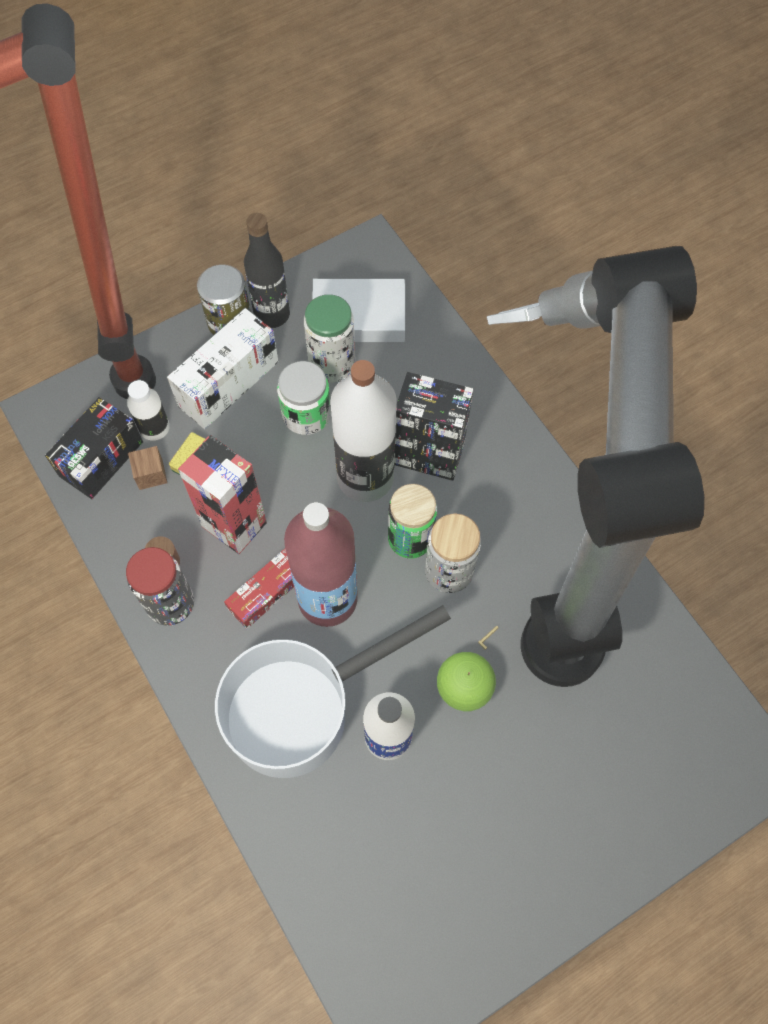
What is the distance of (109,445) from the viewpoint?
1494mm

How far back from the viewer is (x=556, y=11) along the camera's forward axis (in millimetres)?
2895

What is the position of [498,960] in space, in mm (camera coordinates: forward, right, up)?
(1289, 146, -572)

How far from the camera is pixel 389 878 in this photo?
1.327 metres

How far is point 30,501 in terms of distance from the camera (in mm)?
2278

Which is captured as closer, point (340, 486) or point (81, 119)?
point (81, 119)

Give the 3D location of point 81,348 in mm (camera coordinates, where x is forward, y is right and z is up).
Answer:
(2439, -730, 394)

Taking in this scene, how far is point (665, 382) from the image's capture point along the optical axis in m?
1.072

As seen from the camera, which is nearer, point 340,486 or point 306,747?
point 306,747

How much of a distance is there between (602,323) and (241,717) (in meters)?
0.716

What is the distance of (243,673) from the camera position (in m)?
1.402

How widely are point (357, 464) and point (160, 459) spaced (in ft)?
1.053

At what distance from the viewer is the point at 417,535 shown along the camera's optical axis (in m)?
1.417

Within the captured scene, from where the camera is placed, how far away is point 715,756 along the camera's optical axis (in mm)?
1393

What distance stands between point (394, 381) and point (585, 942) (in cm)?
86.5

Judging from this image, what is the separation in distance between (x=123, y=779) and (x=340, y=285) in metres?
1.086

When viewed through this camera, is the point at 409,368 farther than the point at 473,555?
Yes
